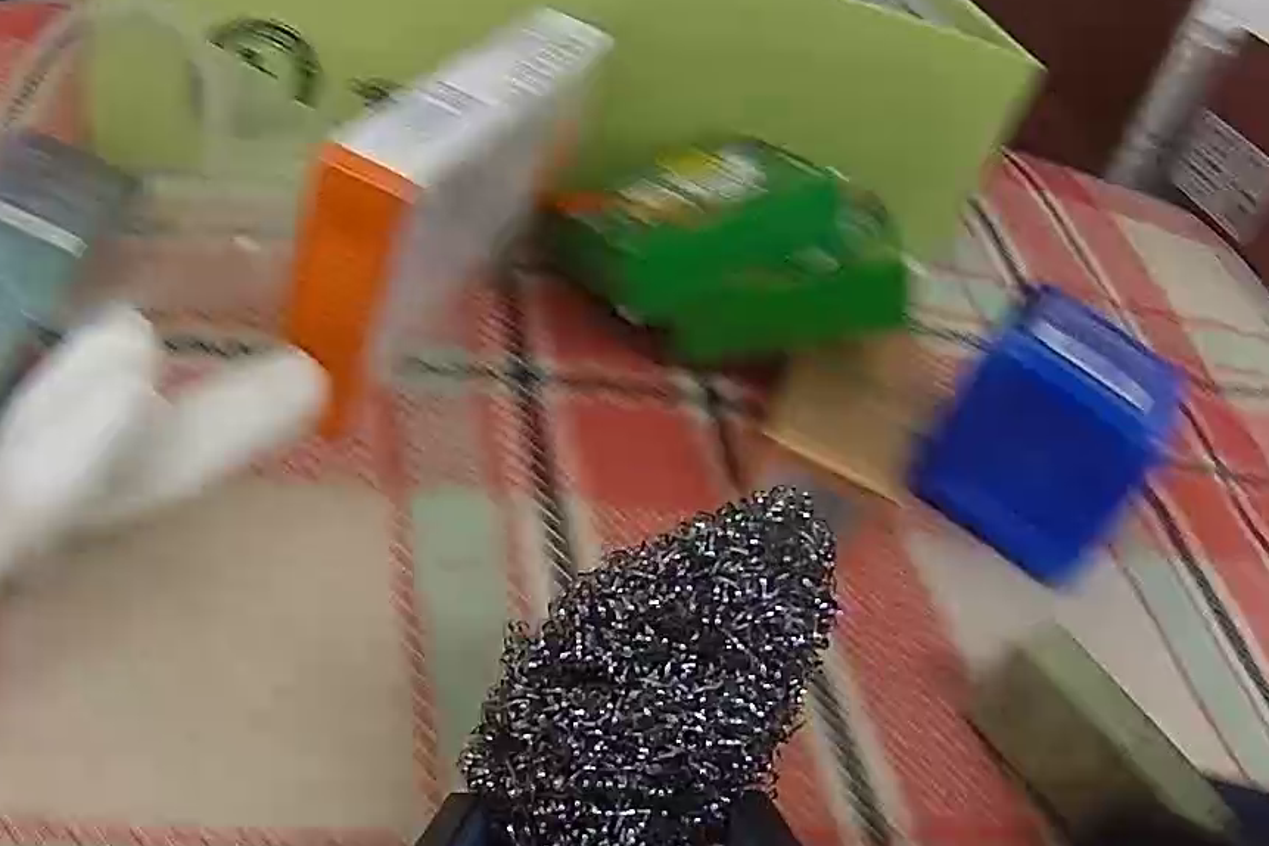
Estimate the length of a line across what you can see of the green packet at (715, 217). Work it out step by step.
Physical size ~ 7.4 cm
Edge pixels: (569, 277), (832, 171)
Apparent size = sqrt((832 - 569)**2 + (277 - 171)**2) = 284 px
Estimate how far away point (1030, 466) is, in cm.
26.1
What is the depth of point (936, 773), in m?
0.22
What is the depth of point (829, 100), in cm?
30.0
